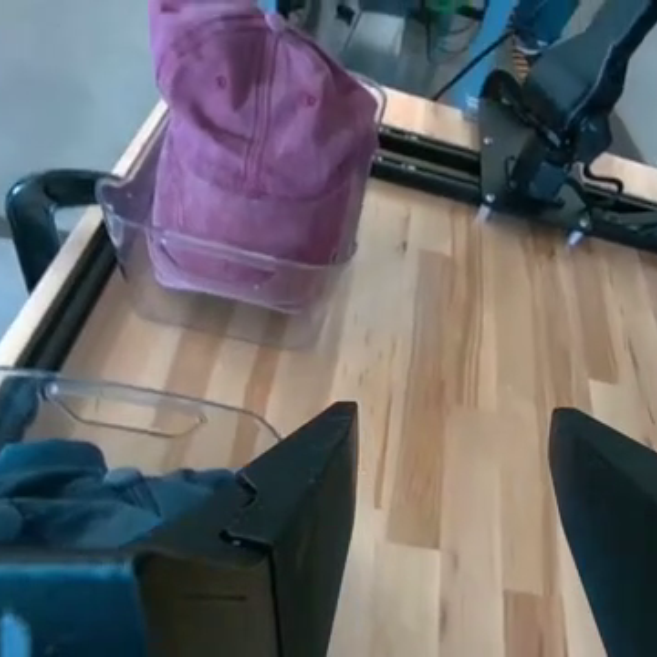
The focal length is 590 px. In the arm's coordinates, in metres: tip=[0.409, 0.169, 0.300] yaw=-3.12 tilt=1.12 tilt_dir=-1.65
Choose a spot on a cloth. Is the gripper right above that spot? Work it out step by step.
Cloth: at (42, 499)
Where the gripper would land: below the image
Error right in the image ≈ -0.142 m
Error up in the image ≈ 0.066 m
Image right, in the arm's axes = (cos(yaw), sin(yaw)) = (cos(-3.12), sin(-3.12)) = (-1.000, -0.022)
Image up, in the arm's axes = (-sin(yaw), cos(yaw)) = (0.022, -1.000)
Move = error right × image right + error up × image up = -0.142 × (-1.000, -0.022) + 0.066 × (0.022, -1.000) = (0.143, -0.063) m
Target = tip + move = (0.409, 0.169) + (0.143, -0.063) = (0.552, 0.106) m
Distance to move = √(0.143² + (-0.063)²) = 0.156 m
Lined up (within 0.02 m)? 0.156 ≥ 0.02, so no
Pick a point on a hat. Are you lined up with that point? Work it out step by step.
Hat: at (271, 134)
Where the gripper would land: below the image
Error right in the image ≈ -0.089 m
Error up in the image ≈ 0.338 m
Image right, in the arm's axes = (cos(yaw), sin(yaw)) = (cos(-3.12), sin(-3.12)) = (-1.000, -0.022)
Image up, in the arm's axes = (-sin(yaw), cos(yaw)) = (0.022, -1.000)
Move = error right × image right + error up × image up = -0.089 × (-1.000, -0.022) + 0.338 × (0.022, -1.000) = (0.096, -0.336) m
Target = tip + move = (0.409, 0.169) + (0.096, -0.336) = (0.505, -0.167) m
Distance to move = √(0.096² + (-0.336)²) = 0.349 m
Lined up (within 0.02 m)? 0.349 ≥ 0.02, so no
